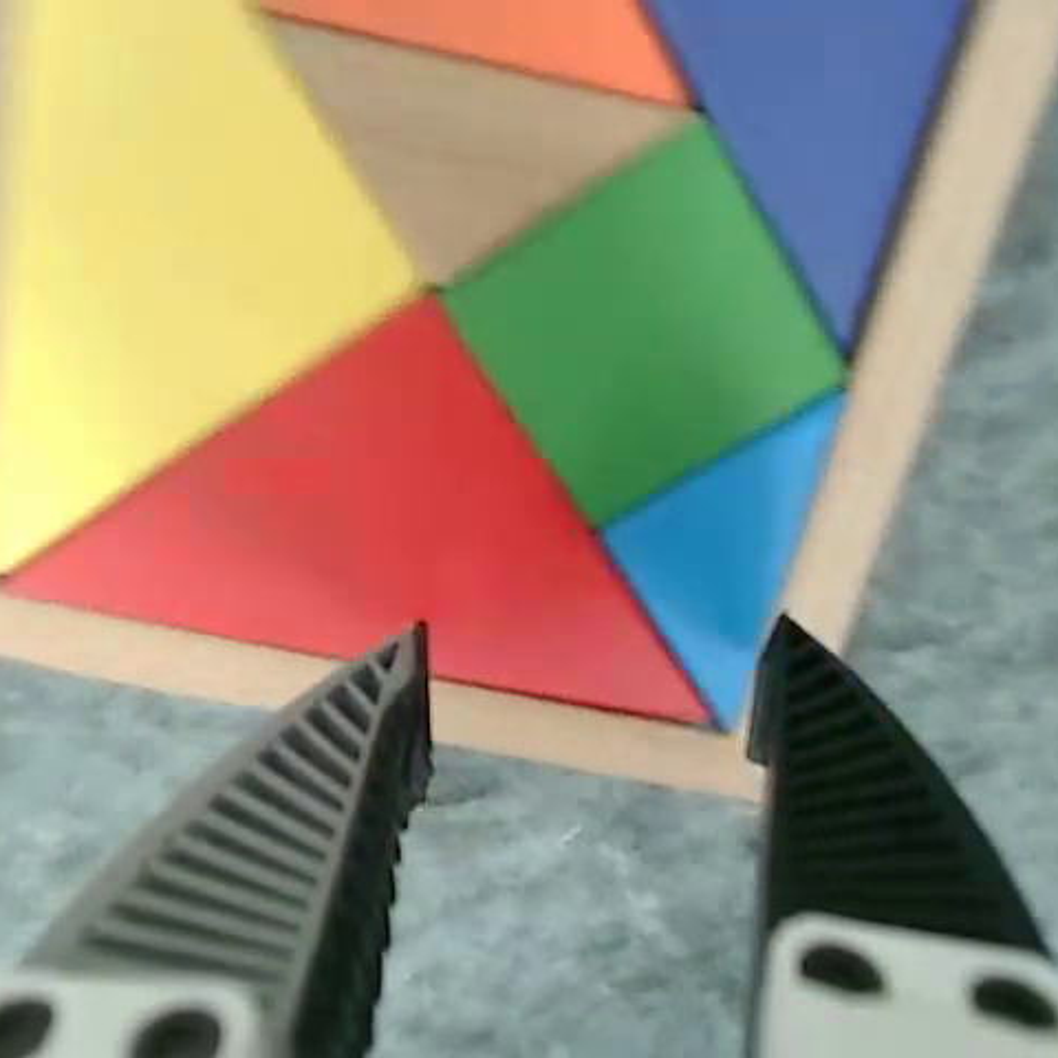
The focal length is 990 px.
If you cut the picture in two and binned the half without the part of the square wooden tray at (929, 331), which half, right or left, did you bin?
Left

Suppose someone mistakenly exchanged the positions of the wood-coloured triangle at (444, 144) and the green square. Would the green square end up on the right or left of the wood-coloured triangle at (444, 144) from this camera's view?
Left

If this photo were rotated a quarter turn clockwise, which part would the dark blue triangle at (805, 113) end up in, top or bottom?
Bottom

With sorted(objs, key=lambda o: o.x), would the yellow triangle at (170, 245) appear after or before a detection at the image's centre column?
Before

If a finger tracing straight across the picture must touch the dark blue triangle at (805, 113) before the yellow triangle at (170, 245), does it start from the left or right?
Right

Tapping the red triangle at (369, 532) on its left edge sends it which way, toward the centre or away from the centre of the image?
Toward the centre

